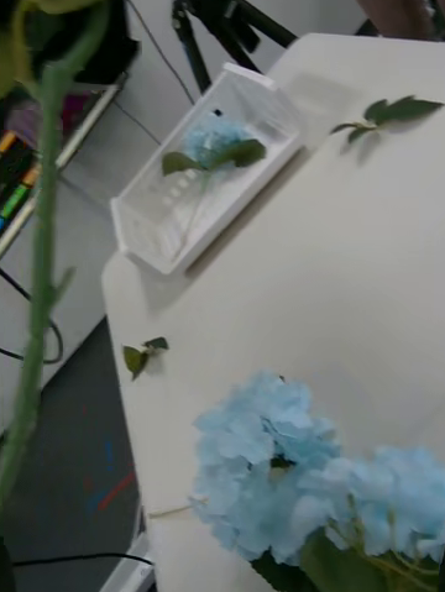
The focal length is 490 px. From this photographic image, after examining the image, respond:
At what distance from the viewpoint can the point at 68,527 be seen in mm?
2039

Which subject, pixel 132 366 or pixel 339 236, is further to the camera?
pixel 132 366

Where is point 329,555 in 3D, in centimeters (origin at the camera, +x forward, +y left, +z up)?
(39.2, -8.8, -21.3)

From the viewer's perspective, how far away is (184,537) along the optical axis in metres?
0.546

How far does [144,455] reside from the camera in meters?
0.682

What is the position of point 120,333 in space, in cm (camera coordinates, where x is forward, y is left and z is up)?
(94.2, 19.8, -7.2)

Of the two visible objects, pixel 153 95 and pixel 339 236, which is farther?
pixel 153 95

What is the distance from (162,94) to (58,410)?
176.4 cm

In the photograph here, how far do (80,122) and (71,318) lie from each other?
1.140 meters

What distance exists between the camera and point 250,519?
0.405 metres

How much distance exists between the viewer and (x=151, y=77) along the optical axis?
2302 mm

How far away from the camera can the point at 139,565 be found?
5.114ft

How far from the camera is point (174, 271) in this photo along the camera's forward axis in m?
0.835

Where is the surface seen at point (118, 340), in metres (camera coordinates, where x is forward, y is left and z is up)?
(0.935, 0.202, -0.086)

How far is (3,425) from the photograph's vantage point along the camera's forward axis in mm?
2904

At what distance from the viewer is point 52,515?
2163mm

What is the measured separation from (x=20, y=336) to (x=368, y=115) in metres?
2.398

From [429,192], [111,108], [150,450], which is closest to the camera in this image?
[429,192]

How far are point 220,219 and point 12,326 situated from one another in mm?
2142

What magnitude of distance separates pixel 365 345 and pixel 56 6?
44.2 centimetres

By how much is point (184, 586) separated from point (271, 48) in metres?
2.485

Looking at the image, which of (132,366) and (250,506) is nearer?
(250,506)

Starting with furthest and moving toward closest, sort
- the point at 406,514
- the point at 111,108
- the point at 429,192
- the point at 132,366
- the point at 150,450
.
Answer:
the point at 111,108 > the point at 132,366 > the point at 150,450 > the point at 429,192 > the point at 406,514
